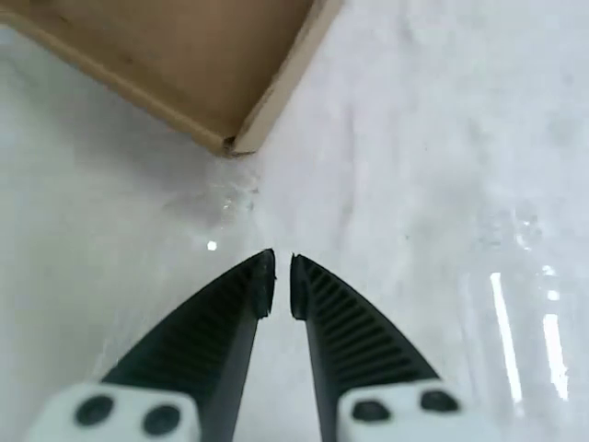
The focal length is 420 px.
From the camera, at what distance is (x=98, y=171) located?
0.184 metres

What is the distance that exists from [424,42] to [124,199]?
5.51 inches

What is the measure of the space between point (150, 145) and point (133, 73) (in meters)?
0.030

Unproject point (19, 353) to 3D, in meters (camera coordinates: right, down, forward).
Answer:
(-0.130, 0.066, 0.201)

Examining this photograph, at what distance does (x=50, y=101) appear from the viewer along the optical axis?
18.4 centimetres

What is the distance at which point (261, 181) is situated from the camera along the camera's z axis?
17.6cm

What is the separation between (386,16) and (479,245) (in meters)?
0.097

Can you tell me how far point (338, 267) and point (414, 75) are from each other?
8.3 centimetres

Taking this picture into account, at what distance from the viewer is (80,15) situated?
0.568 ft

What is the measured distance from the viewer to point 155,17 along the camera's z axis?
0.557 feet

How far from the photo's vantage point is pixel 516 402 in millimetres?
175

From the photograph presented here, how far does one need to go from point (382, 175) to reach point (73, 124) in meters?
0.135

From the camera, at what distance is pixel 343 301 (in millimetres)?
113

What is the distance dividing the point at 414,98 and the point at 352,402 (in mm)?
125

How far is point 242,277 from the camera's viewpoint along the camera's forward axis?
124mm

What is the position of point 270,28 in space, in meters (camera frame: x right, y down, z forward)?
(-0.008, -0.075, 0.166)

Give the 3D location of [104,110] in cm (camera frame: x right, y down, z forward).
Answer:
(-8.0, -4.6, 18.1)

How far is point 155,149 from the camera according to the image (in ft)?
0.591
